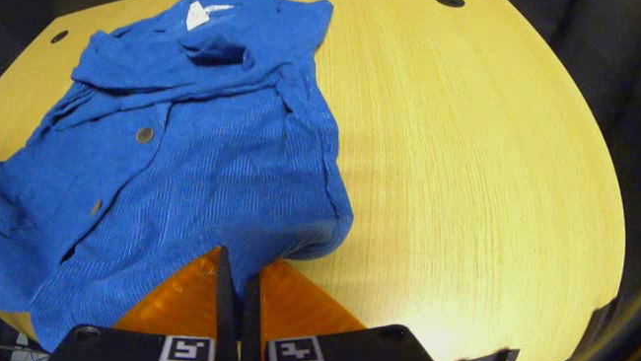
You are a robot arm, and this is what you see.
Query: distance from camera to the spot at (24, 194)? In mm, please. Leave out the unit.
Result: 259
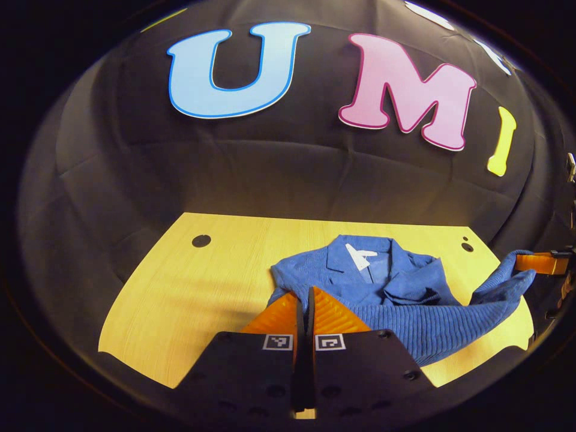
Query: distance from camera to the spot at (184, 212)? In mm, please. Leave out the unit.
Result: 615
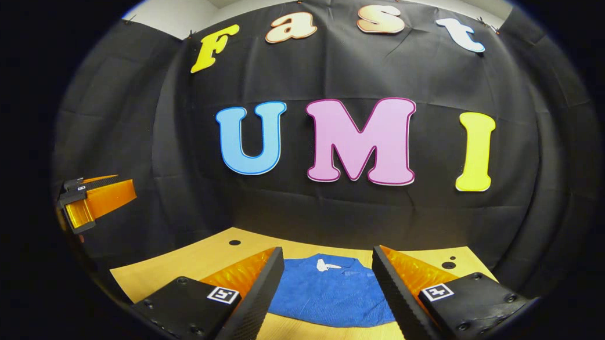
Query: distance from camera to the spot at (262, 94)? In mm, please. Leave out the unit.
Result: 672
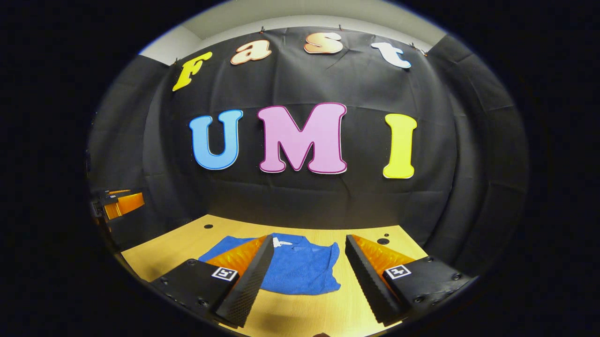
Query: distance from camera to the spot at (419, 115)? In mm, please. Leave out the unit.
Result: 466
